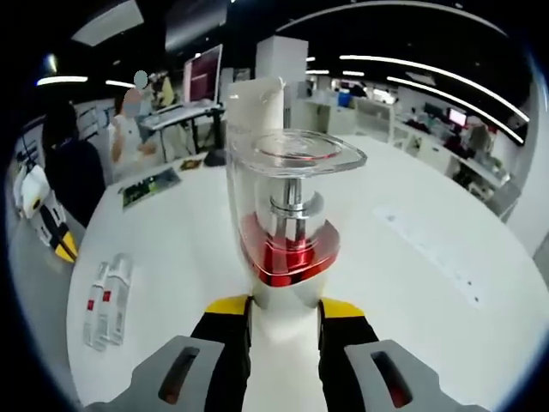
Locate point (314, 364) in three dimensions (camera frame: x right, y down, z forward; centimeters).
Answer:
(2.6, 13.9, 12.6)

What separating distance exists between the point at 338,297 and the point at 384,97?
4.997 metres

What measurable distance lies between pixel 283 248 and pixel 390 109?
171.7 cm

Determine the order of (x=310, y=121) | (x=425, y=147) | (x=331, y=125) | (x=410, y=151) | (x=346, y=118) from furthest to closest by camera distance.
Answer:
(x=310, y=121)
(x=331, y=125)
(x=346, y=118)
(x=410, y=151)
(x=425, y=147)

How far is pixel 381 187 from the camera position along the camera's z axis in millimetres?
395

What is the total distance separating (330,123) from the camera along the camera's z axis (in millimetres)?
2502

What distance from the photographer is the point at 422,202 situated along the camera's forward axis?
358mm

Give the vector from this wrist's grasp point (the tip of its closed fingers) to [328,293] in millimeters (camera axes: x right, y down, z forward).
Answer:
(36, 33, 62)

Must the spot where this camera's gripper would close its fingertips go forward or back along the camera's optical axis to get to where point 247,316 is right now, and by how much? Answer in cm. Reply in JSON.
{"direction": "back", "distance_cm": 4.7}

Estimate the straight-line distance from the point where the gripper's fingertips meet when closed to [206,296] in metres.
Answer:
0.117

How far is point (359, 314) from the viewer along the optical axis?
0.265 ft

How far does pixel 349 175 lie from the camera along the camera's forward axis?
422 mm

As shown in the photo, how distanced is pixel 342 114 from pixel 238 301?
273.9 centimetres

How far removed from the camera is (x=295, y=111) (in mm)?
3076

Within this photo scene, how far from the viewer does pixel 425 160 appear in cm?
147.7

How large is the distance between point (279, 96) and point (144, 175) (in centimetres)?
53.5

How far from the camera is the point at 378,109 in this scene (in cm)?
134.5

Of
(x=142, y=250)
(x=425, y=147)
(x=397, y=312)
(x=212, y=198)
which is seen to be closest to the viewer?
(x=397, y=312)

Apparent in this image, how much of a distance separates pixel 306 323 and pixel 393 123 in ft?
5.718

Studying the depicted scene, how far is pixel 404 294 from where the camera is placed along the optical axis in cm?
18.1

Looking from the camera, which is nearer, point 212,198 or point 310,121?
point 212,198

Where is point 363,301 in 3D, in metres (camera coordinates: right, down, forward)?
(0.089, 0.100, 0.179)

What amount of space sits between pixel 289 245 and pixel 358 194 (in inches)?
13.09

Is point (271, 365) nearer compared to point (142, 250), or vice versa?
point (271, 365)

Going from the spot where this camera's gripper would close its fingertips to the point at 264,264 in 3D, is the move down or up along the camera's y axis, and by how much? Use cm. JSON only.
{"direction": "up", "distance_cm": 3.5}

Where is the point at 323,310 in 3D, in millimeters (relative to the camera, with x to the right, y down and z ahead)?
(21, 53, 89)

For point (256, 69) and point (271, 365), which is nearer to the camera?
point (271, 365)
